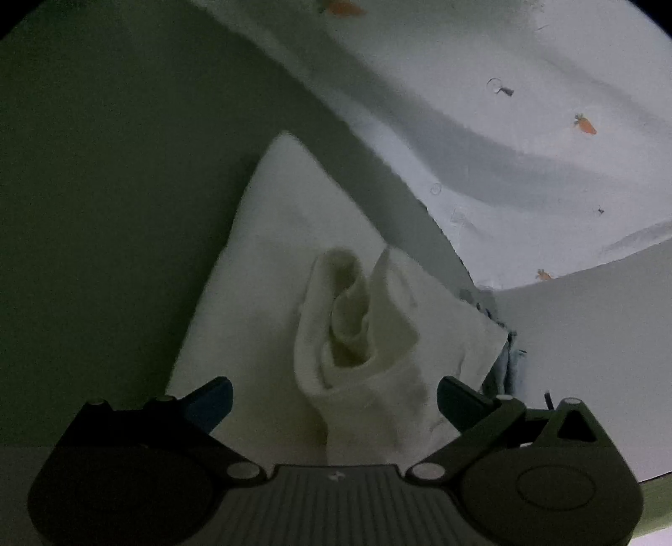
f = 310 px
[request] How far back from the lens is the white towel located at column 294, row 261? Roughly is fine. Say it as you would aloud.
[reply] Twenty-six centimetres.
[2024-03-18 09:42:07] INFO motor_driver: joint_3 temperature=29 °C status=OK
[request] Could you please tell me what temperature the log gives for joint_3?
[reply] The log gives a temperature of 29 °C for joint_3.
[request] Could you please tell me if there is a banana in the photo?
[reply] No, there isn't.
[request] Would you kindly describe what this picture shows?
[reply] A dark two-fingered gripper is positioned over a crumpled white cloth on a plain surface, with a pale cloth with small carrot-like prints near the top right.
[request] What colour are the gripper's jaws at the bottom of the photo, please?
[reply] Black.
